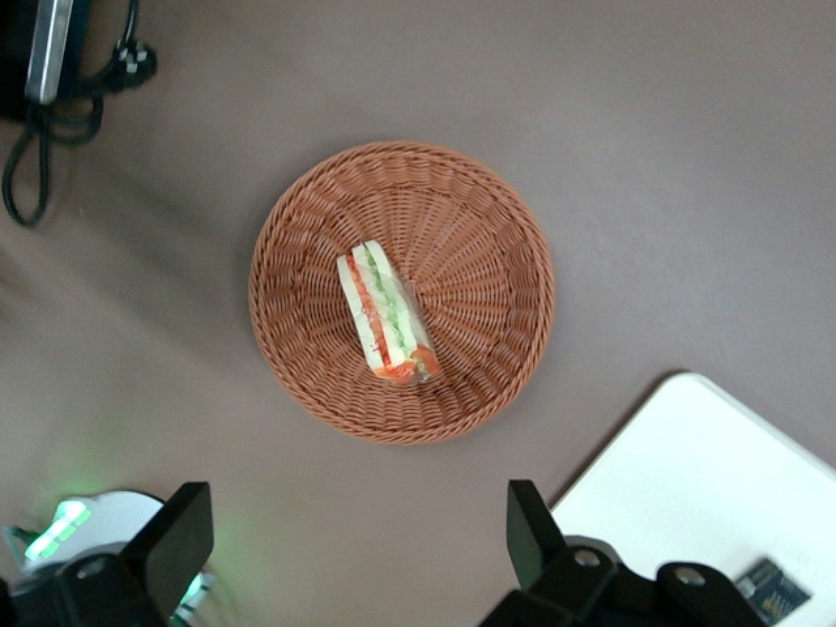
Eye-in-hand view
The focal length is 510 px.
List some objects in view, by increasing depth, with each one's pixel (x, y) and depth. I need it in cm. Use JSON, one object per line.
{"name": "wrapped sandwich", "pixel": [393, 338], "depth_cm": 42.5}
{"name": "brown wicker basket", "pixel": [476, 260], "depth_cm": 51.3}
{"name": "white board", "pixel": [695, 474], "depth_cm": 56.9}

